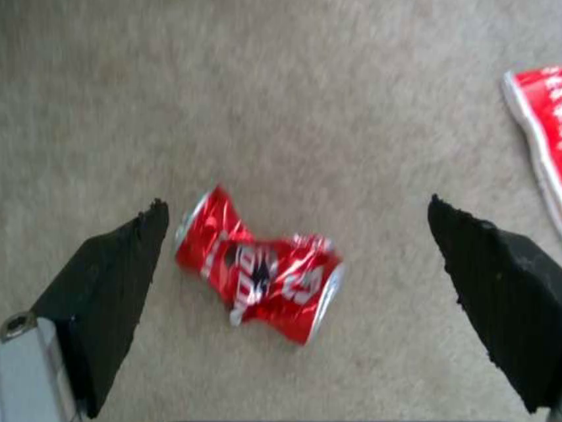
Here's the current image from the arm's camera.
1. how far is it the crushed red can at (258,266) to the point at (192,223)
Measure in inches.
About 2.2in, straight-line.
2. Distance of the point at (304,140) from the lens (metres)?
The point at (304,140) sits about 0.301m away.
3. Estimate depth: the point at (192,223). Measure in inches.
I'd estimate 7.8in.
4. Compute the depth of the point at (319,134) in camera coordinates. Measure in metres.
About 0.306m from the camera.
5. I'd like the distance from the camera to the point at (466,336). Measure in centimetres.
Around 27.9cm.
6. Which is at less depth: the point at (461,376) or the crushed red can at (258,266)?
Closer: the crushed red can at (258,266)
